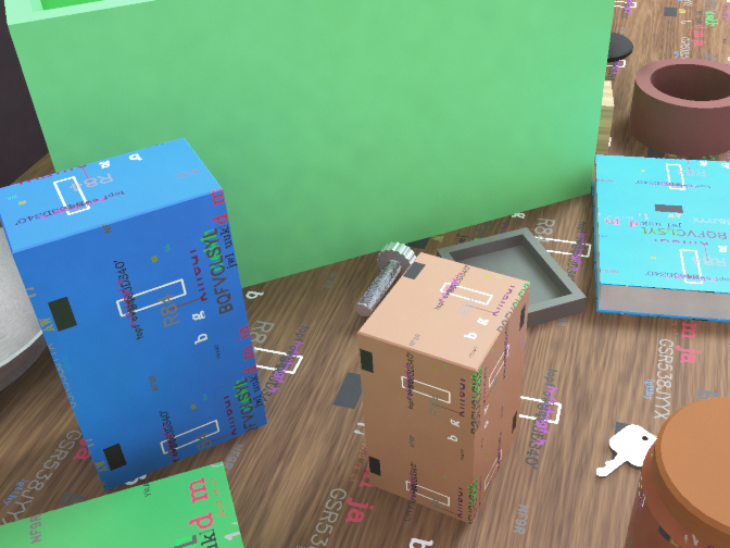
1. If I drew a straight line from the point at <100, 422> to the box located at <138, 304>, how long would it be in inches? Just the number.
3.0
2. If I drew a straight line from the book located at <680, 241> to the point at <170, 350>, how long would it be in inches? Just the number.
14.5
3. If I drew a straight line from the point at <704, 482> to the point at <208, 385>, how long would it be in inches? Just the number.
10.6
